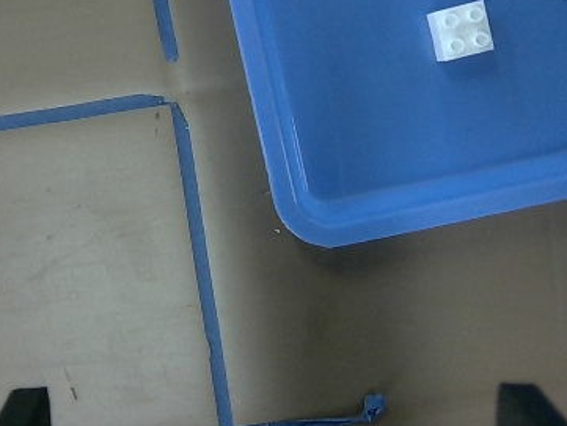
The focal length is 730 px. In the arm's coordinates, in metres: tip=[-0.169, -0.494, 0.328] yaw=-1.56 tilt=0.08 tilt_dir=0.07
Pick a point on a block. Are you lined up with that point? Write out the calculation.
Block: at (459, 30)
Going straight down, the gripper lands at: (246, 200)
Offset right in the picture ≈ 0.137 m
Offset up in the picture ≈ 0.109 m
Picture right, in the arm's axes = (cos(yaw), sin(yaw)) = (cos(-1.56), sin(-1.56)) = (0.011, -1.000)
Picture up, in the arm's axes = (-sin(yaw), cos(yaw)) = (1.000, 0.011)
Move = offset right · picture right + offset up · picture up = 0.137 · (0.011, -1.000) + 0.109 · (1.000, 0.011) = (0.111, -0.136) m
Target = tip + move = (-0.169, -0.494) + (0.111, -0.136) = (-0.058, -0.630) m
Length of the move = √(0.111² + (-0.136)²) = 0.176 m
Lined up (within 0.02 m)? 0.176 ≥ 0.02, so no
